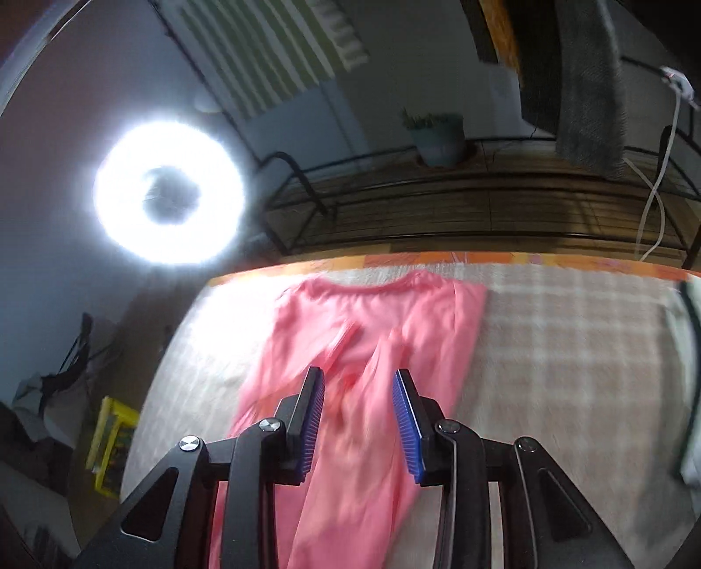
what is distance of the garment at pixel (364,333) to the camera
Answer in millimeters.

around 300 millimeters

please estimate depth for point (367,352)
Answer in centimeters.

around 27.9 centimeters

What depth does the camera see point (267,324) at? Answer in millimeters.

around 395 millimeters

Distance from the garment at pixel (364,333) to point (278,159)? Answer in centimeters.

around 91.5 centimeters

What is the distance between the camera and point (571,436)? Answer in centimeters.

around 14.7 centimeters

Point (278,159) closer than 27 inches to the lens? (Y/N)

N

